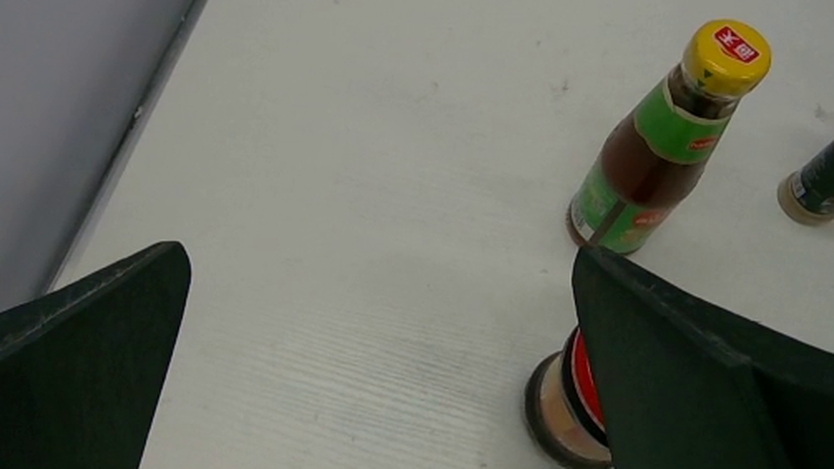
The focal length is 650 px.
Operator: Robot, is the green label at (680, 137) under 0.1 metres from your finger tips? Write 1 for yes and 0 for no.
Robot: 0
